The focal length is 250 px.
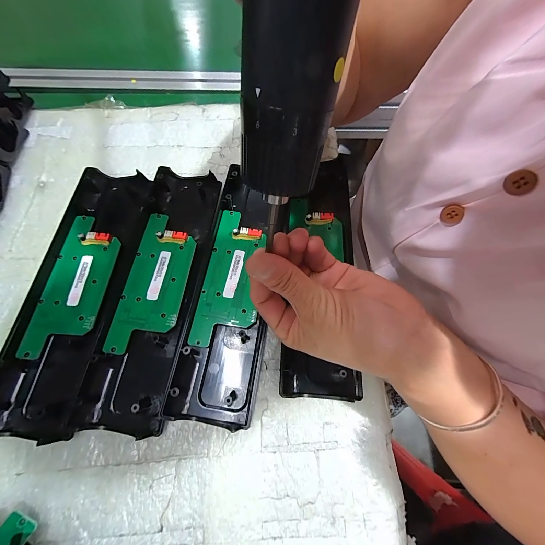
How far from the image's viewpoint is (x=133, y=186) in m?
0.28

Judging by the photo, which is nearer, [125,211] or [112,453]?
[112,453]

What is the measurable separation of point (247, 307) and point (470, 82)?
0.21m

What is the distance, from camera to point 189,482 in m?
0.19

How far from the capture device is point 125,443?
0.639 ft

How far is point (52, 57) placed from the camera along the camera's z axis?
101.2 centimetres

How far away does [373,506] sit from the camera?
0.18 metres

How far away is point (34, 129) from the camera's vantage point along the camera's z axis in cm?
30.8

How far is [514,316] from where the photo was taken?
5.09 inches

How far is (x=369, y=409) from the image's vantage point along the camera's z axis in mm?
209

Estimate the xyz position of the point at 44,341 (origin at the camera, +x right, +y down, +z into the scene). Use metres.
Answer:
(-0.193, 0.059, 0.212)

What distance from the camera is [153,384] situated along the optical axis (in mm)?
209

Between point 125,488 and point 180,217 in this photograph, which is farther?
point 180,217

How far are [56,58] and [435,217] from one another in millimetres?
1559

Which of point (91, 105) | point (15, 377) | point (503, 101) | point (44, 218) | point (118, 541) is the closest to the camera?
point (503, 101)

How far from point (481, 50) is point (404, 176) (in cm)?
6.7

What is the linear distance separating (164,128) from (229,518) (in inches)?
15.73

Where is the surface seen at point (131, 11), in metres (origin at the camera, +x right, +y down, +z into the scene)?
(-0.544, -1.007, 0.961)

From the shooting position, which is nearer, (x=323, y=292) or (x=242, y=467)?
(x=323, y=292)

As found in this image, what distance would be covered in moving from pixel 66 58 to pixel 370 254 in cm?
152.0

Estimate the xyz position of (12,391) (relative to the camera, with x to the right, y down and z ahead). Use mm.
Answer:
(-209, 95, 200)

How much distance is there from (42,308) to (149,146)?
0.21 m

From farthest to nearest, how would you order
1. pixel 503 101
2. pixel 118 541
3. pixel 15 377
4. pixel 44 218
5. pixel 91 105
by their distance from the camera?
pixel 91 105, pixel 44 218, pixel 15 377, pixel 118 541, pixel 503 101
